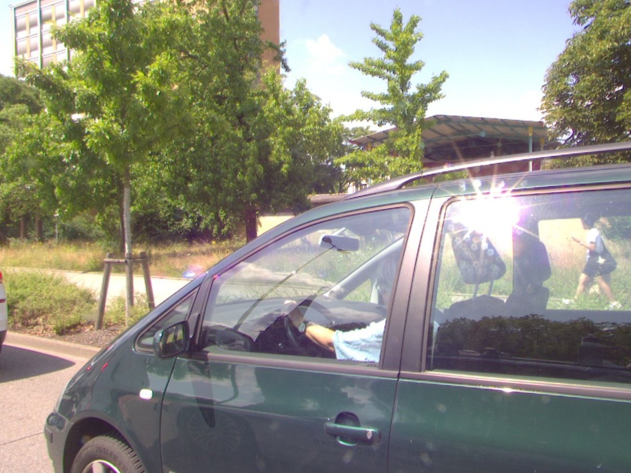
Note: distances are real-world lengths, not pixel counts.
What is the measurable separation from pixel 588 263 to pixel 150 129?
7.24 m

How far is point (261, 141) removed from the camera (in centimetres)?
2159

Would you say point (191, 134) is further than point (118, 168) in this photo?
Yes

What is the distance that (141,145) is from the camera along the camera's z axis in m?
8.20

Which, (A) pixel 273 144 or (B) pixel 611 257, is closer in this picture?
(B) pixel 611 257

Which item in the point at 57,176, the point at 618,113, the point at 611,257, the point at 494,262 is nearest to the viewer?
the point at 611,257

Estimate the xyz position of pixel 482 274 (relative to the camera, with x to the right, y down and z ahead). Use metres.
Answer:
(0.54, 0.12, 1.65)

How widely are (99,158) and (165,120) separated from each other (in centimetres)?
110

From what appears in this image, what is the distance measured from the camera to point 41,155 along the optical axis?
1877cm

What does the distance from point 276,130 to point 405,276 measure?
18160 millimetres

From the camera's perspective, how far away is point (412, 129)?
53.6 feet

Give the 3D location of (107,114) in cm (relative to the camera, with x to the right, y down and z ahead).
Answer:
(-305, -173, 791)

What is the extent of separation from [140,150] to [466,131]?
4385 centimetres

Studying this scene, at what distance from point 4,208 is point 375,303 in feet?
96.4

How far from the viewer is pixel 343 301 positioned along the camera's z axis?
3.37 metres

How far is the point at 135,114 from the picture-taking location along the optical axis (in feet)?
25.4

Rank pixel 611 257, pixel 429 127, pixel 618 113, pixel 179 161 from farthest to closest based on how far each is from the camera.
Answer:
1. pixel 179 161
2. pixel 429 127
3. pixel 618 113
4. pixel 611 257

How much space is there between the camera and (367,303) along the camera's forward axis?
342cm

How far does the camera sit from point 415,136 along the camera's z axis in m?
15.9

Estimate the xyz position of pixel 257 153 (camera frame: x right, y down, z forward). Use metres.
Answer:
(-2.07, -2.89, 19.00)

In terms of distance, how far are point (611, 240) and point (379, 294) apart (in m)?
2.07

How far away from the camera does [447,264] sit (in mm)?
1640

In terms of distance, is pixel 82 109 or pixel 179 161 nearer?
pixel 82 109
